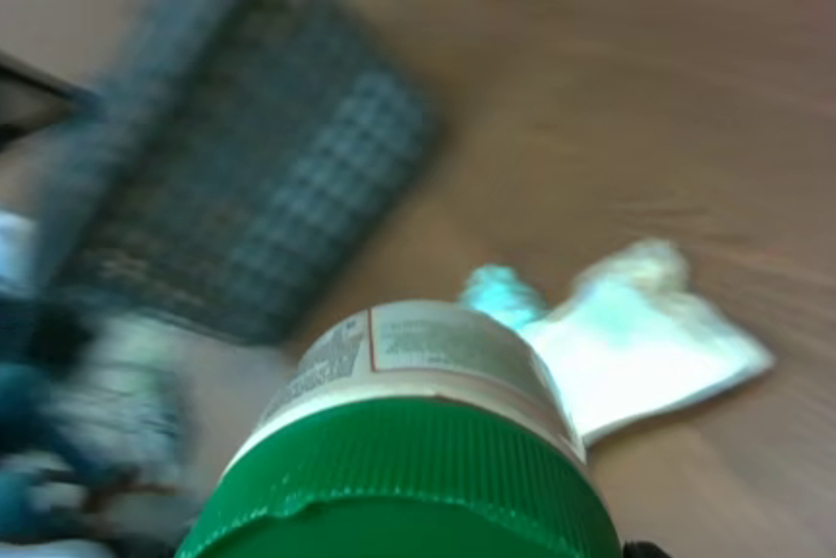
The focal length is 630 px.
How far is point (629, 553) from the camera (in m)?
0.089
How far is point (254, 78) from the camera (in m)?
0.532
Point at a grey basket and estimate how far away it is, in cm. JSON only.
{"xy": [238, 163], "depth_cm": 57.1}
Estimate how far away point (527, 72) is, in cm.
64.9
